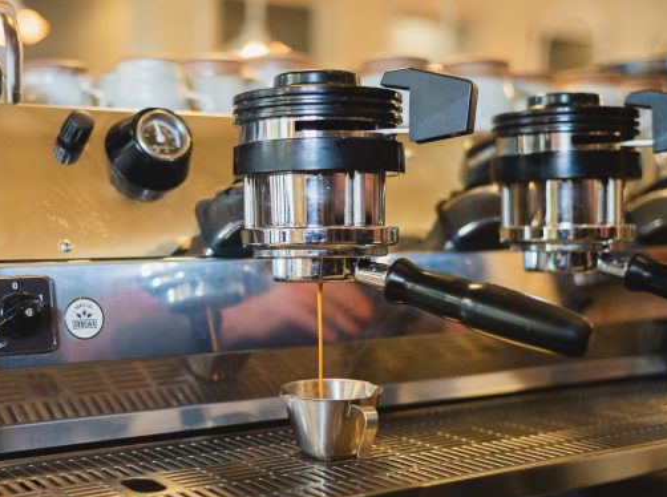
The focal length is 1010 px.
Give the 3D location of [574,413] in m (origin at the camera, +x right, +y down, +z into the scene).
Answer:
(0.22, 0.15, 0.92)

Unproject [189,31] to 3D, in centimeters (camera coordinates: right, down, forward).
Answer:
(-50, -76, 351)

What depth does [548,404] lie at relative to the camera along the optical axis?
3.18 feet

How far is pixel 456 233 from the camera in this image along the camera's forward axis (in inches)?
39.0

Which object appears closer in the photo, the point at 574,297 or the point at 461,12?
the point at 574,297

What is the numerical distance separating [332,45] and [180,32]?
714 millimetres

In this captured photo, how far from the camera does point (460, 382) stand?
38.7 inches

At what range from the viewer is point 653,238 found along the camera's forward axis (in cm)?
112

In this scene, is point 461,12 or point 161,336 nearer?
point 161,336

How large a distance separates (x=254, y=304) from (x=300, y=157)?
8.1 inches

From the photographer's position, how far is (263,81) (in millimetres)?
1054

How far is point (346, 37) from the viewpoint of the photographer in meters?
3.97

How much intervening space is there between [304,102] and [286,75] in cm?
3

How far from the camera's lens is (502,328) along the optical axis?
0.65m

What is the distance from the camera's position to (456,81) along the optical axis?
2.16 ft

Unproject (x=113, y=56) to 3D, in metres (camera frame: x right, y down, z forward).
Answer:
(-0.75, -0.65, 3.41)

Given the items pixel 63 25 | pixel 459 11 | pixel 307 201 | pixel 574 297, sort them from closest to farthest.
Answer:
pixel 307 201 < pixel 574 297 < pixel 63 25 < pixel 459 11

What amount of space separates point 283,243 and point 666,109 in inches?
12.6

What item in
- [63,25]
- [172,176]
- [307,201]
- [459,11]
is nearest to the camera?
[307,201]

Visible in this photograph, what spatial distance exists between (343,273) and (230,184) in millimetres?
195

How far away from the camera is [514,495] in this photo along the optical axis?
2.30ft

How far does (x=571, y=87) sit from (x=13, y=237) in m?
0.71

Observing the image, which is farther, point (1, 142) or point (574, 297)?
point (574, 297)
